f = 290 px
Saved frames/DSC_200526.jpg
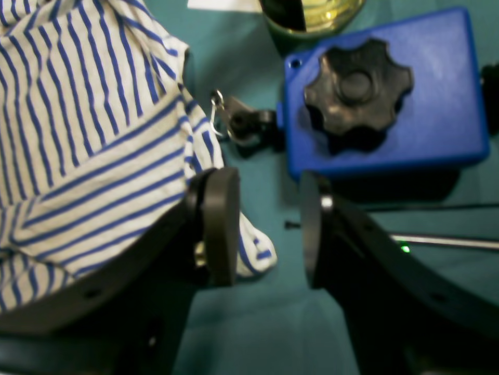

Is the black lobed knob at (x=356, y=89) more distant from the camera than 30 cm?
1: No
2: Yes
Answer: 1
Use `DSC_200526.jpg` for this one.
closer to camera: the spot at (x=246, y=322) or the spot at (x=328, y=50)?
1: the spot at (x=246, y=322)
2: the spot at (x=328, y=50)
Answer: 2
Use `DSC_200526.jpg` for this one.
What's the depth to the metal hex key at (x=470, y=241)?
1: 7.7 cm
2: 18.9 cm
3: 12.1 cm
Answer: 2
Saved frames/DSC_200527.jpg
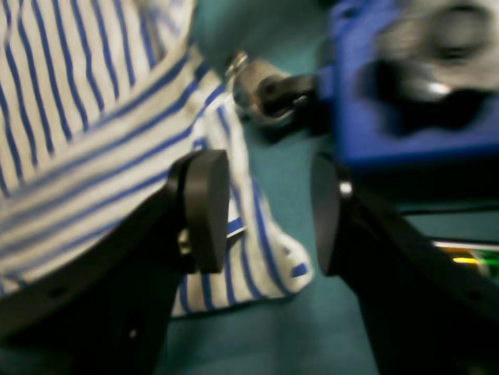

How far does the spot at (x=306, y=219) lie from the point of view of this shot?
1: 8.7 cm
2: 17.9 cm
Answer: 2
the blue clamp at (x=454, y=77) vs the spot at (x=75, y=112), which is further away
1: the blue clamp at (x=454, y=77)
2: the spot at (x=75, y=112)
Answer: 2
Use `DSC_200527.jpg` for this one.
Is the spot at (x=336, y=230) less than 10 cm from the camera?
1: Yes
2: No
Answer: 1
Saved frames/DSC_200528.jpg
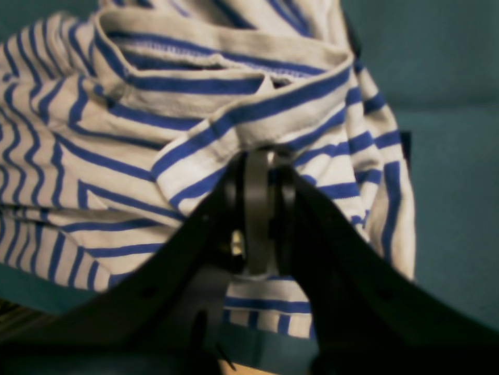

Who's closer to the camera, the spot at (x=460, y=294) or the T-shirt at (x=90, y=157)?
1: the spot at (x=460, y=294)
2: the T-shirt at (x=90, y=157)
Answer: 1
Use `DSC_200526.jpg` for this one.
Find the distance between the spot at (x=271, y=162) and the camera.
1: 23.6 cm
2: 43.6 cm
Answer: 1
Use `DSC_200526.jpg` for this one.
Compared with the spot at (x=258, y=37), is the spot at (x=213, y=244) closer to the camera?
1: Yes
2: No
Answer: 1
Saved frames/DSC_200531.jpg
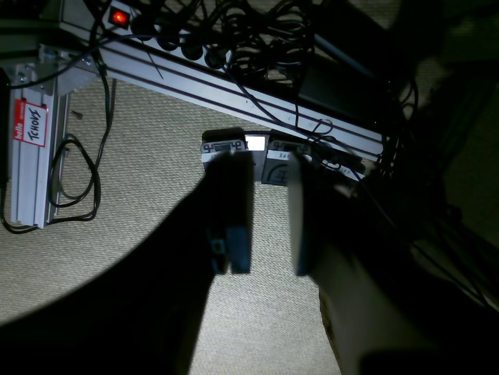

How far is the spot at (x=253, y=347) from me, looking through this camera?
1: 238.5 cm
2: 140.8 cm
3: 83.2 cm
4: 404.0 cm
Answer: 3
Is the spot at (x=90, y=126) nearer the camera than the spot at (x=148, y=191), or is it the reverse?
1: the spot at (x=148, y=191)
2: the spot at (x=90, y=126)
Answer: 2
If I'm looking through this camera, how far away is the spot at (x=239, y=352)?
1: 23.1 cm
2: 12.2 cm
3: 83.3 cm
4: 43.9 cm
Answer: 3
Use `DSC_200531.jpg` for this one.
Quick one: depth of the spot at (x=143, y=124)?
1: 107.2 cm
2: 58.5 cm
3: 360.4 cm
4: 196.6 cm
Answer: 2
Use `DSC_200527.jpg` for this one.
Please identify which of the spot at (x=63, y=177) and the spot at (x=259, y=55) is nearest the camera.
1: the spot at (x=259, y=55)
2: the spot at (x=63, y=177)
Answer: 1
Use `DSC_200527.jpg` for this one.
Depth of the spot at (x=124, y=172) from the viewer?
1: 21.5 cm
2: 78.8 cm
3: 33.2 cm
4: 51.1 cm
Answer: 1
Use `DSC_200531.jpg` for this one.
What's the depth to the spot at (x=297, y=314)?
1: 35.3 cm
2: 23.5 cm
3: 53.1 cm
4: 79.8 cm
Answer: 4
